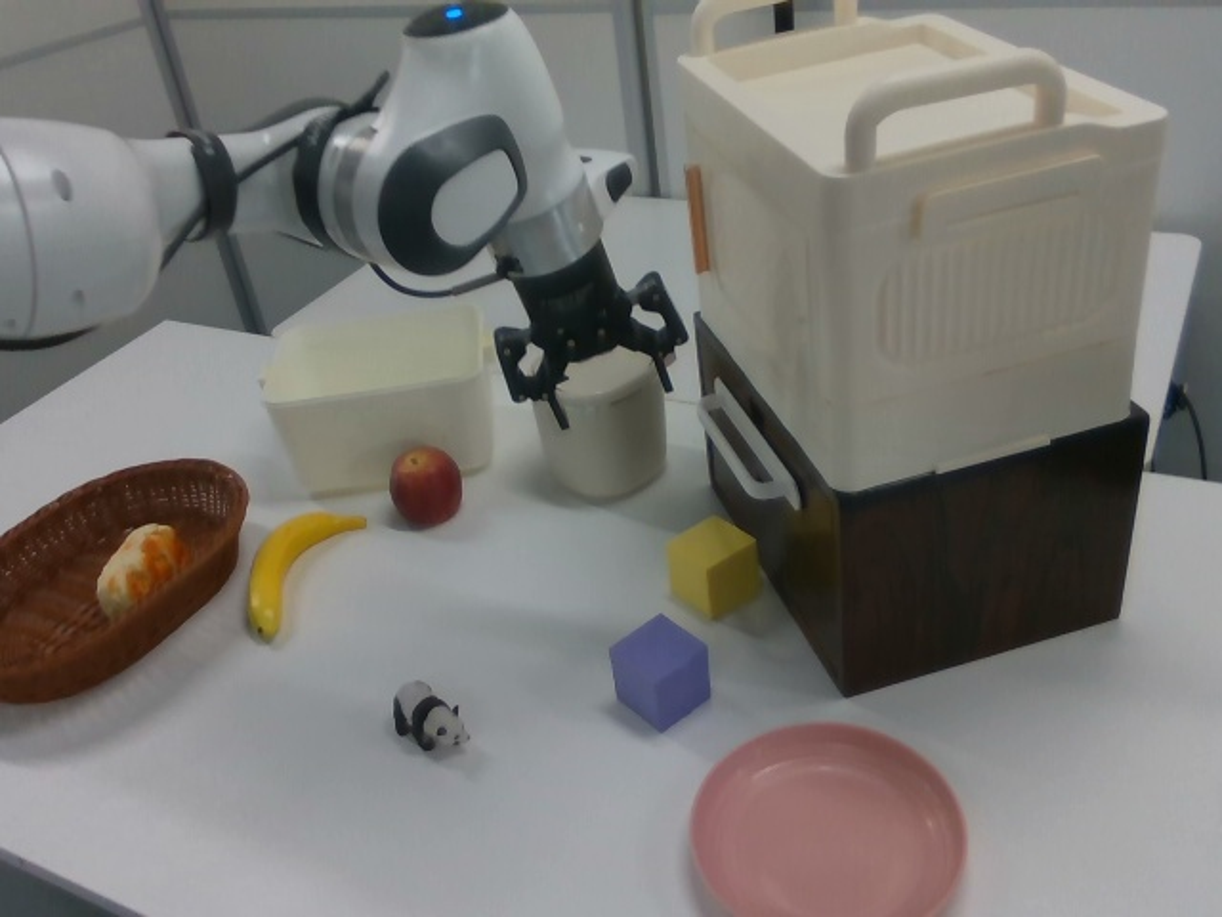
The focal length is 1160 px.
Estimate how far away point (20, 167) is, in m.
0.533
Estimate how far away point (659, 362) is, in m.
0.935
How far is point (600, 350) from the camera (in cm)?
91.7
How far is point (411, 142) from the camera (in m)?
0.702
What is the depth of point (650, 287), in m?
0.893
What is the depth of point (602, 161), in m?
0.843
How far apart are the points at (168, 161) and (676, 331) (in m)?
0.395
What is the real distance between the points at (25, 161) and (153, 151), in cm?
15.0
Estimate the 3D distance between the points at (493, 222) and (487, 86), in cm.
8.3
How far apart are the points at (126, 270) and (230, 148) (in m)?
0.188
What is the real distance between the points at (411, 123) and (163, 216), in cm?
17.2
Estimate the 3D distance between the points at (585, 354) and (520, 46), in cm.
25.9
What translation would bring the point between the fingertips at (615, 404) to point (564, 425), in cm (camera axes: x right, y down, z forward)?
-4.3, 1.8, -0.8
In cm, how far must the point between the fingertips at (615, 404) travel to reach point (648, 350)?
6.7
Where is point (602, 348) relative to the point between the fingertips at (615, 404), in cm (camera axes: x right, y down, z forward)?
-1.1, -4.1, -5.4
